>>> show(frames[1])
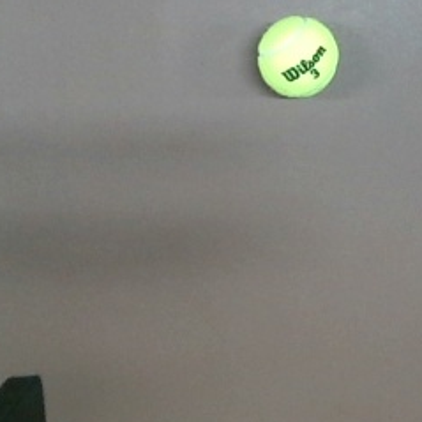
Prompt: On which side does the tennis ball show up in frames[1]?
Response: Right.

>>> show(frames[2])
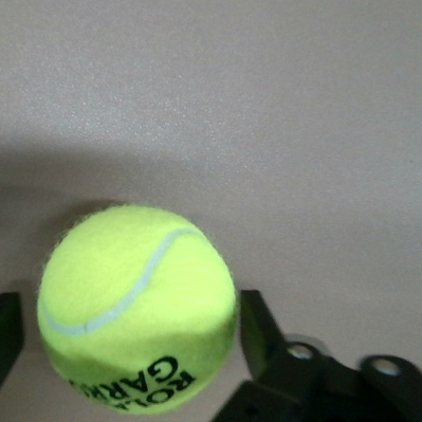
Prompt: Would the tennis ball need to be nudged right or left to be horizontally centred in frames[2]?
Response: Right.

